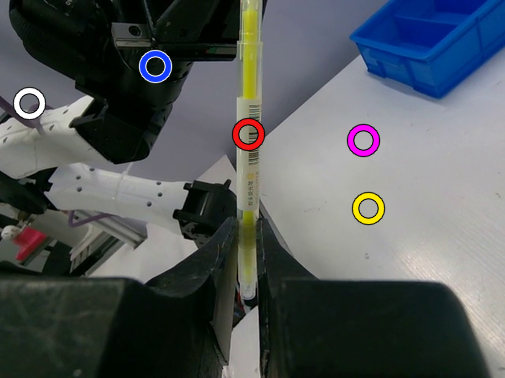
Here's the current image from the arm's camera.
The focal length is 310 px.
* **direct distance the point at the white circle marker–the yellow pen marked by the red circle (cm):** 64.3
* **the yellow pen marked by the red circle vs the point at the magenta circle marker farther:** point at the magenta circle marker
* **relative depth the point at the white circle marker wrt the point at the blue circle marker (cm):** 36.7
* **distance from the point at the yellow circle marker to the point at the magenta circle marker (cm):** 13.6
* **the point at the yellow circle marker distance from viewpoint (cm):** 43.2
